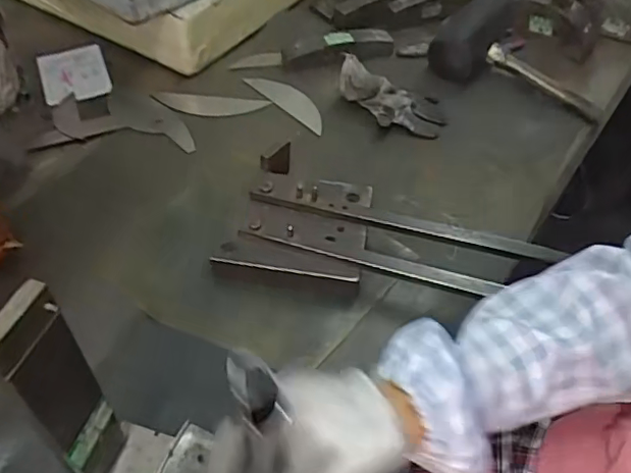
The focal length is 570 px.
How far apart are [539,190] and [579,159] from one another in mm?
94

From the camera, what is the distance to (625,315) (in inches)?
14.66

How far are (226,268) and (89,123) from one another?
0.959ft

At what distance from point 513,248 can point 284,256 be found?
0.214 meters

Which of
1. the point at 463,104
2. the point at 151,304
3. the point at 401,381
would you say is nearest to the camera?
the point at 401,381

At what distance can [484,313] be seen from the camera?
398 millimetres

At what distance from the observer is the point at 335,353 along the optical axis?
49.1 centimetres

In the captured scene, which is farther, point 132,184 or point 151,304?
point 132,184

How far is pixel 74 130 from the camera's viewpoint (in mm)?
678

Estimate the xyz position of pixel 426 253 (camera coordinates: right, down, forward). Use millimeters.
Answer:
(113, 17, 574)

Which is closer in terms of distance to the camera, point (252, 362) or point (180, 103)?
point (252, 362)

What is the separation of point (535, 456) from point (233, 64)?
574 mm

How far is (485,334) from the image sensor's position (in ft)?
1.234

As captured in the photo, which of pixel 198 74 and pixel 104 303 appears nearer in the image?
pixel 104 303

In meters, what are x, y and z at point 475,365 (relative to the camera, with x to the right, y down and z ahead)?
(0.101, 0.081, 0.358)

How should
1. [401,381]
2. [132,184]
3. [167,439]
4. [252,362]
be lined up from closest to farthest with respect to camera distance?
[252,362], [401,381], [167,439], [132,184]

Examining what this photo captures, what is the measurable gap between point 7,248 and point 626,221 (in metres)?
1.449

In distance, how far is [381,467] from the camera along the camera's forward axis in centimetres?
31.8

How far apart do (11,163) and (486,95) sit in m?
0.576

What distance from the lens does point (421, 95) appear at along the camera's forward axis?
70.6 centimetres

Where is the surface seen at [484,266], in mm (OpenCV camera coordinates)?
(167, 30, 558)

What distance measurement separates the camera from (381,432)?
322 millimetres

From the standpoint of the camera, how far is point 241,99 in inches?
28.70
